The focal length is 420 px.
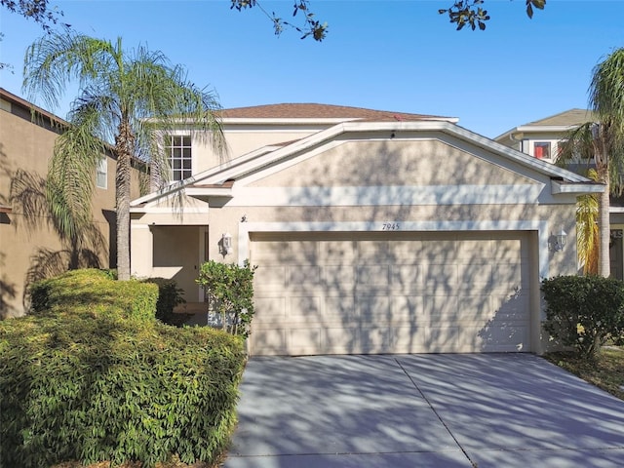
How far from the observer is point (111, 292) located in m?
7.46

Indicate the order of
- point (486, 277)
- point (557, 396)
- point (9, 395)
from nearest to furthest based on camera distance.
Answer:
point (9, 395) → point (557, 396) → point (486, 277)

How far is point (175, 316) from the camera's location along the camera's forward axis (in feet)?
38.2

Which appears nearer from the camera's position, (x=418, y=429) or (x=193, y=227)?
(x=418, y=429)

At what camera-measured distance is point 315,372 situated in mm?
6832

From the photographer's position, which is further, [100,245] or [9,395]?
[100,245]

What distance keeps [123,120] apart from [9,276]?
16.7ft

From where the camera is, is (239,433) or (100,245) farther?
(100,245)

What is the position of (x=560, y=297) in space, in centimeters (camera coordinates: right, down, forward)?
(419, 108, 717)

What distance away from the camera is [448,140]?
7.80m

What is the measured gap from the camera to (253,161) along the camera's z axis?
25.1 feet

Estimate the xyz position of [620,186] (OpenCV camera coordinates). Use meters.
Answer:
(8.35, -1.28, 11.49)

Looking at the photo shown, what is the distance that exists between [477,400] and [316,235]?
3807 mm

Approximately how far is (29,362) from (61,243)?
9864 mm

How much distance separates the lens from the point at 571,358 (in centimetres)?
744

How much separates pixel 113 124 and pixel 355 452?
7.66m

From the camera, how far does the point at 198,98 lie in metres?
8.99

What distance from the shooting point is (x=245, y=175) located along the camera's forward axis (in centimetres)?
773

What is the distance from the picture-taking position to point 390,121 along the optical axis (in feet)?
26.0

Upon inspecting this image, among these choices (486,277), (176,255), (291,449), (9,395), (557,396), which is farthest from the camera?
(176,255)

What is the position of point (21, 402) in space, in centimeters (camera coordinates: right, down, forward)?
(-252, 146, 369)

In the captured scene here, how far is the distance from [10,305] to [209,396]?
29.3 ft

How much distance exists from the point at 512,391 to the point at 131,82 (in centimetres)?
846
